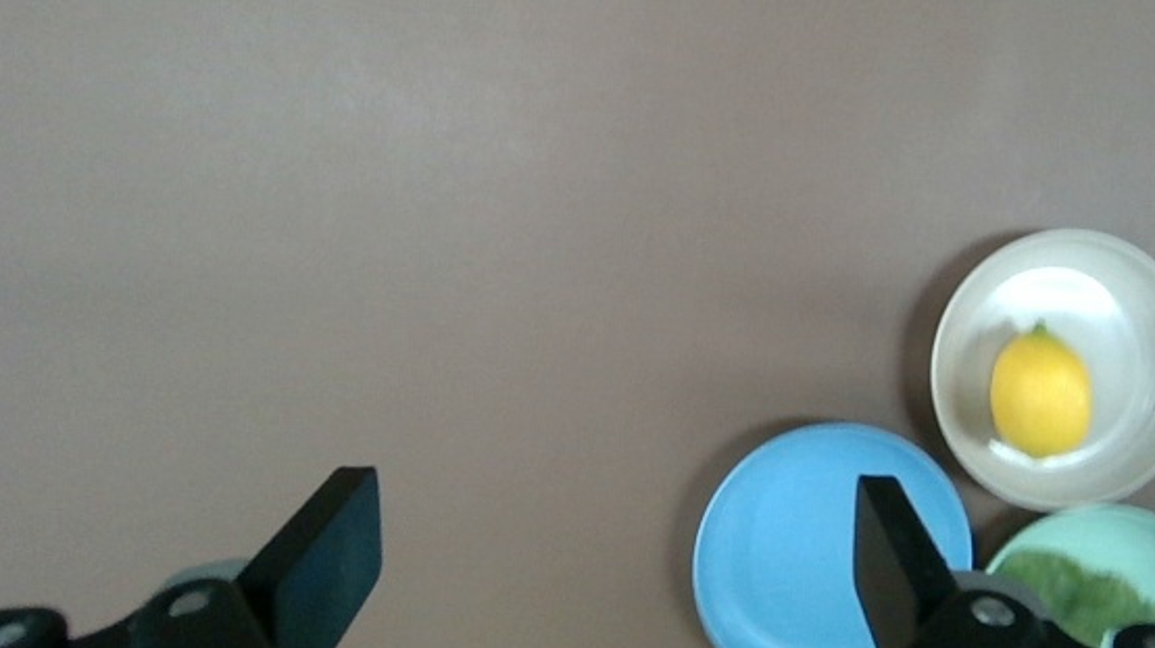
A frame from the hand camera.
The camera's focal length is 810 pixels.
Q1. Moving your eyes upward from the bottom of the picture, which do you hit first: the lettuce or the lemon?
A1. the lettuce

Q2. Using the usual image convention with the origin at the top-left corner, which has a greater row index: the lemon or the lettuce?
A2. the lettuce

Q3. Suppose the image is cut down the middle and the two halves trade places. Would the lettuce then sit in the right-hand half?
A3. no

